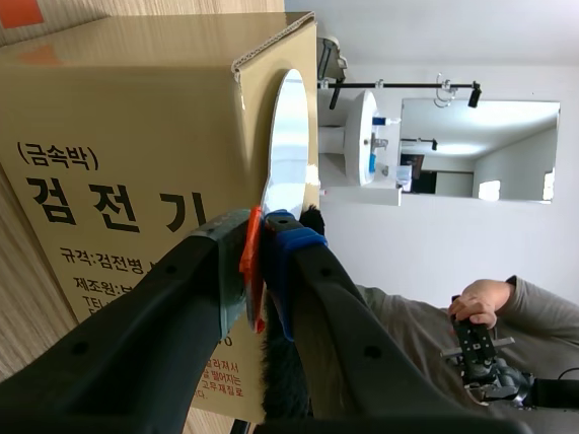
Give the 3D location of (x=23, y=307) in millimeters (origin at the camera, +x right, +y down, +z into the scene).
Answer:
(-112, 38, 168)

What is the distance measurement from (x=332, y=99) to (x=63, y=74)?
2.23 m

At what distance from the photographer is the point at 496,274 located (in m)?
2.27

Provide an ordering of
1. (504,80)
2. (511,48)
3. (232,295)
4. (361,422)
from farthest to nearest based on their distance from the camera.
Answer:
(504,80) → (511,48) → (232,295) → (361,422)

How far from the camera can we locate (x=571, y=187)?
2.13 m

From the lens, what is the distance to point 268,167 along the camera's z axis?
13.1 cm

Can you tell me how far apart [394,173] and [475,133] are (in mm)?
643

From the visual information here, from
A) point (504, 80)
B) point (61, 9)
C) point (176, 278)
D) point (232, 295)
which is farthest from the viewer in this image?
point (504, 80)

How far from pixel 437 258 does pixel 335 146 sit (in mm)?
910

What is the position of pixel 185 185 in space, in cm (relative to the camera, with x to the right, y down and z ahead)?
(-3.3, -1.0, 12.6)

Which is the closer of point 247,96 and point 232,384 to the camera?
point 247,96

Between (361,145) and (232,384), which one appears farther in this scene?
(361,145)

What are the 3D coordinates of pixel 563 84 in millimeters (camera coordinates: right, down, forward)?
(1502, -726, 2108)

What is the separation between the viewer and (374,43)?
2071mm

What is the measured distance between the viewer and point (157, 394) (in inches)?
2.81

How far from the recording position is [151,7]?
0.23 meters

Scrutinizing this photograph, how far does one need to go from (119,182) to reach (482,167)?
2.84 meters

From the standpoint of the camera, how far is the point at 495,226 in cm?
226.2

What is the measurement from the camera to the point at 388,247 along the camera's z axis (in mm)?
2441

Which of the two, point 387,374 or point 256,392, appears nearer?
point 387,374

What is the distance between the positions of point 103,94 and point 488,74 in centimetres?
253.4

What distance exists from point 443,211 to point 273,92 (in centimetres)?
239.2

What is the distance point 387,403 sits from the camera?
0.06 metres
